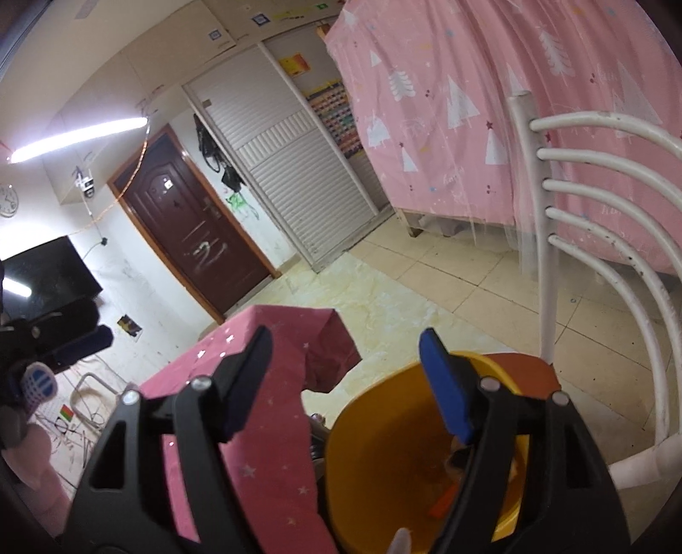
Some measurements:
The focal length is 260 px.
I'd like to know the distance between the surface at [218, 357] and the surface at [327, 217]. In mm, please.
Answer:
Around 1928mm.
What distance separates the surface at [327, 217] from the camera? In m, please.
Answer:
I'd say 2.156m.
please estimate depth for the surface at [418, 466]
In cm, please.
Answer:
Its depth is about 32.4cm.
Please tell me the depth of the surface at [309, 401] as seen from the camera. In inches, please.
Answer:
Close to 45.7in.
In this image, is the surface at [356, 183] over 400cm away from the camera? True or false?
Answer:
false
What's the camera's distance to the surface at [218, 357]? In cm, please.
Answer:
That's 30.7cm.
